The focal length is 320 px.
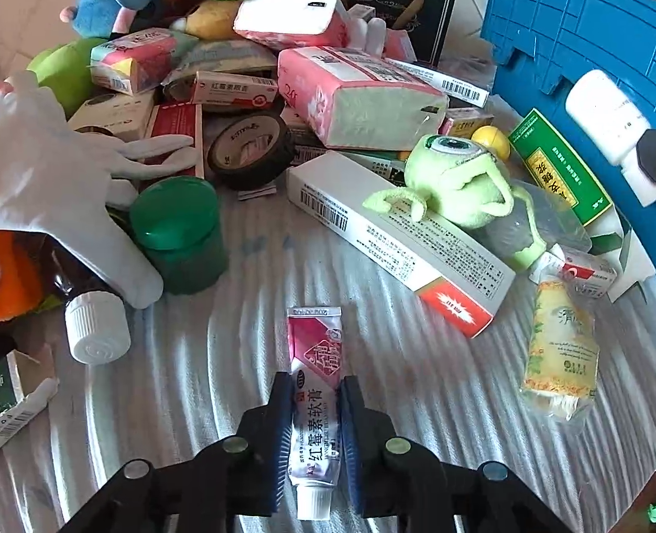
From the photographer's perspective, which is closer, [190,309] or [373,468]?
[373,468]

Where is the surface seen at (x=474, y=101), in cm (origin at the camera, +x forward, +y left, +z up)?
(25.0, -13.6, 15.7)

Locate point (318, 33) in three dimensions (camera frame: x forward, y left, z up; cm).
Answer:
(20.5, 0.5, 18.4)

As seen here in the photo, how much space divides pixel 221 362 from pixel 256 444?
0.054 metres

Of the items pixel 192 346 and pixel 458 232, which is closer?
pixel 192 346

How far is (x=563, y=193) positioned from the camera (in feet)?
0.705

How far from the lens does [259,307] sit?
0.141 m

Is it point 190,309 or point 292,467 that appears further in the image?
point 190,309

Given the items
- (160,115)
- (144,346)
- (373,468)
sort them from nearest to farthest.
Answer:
(373,468), (144,346), (160,115)

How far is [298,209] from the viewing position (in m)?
0.186

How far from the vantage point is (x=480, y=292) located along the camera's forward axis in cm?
13.8

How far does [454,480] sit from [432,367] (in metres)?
0.072

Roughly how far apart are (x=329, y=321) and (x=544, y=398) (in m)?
0.111

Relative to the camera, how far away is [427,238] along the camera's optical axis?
0.154 meters

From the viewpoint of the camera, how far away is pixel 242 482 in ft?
0.204

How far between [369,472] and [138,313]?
12.0 cm

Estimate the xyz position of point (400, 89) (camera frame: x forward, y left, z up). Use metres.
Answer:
(0.172, -0.045, 0.108)

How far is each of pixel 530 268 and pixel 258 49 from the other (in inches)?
10.75

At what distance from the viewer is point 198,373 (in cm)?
11.7

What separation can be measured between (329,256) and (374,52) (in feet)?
0.716

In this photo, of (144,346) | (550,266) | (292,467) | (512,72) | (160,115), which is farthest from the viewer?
(512,72)

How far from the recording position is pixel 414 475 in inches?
2.41

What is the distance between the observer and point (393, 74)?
0.596ft
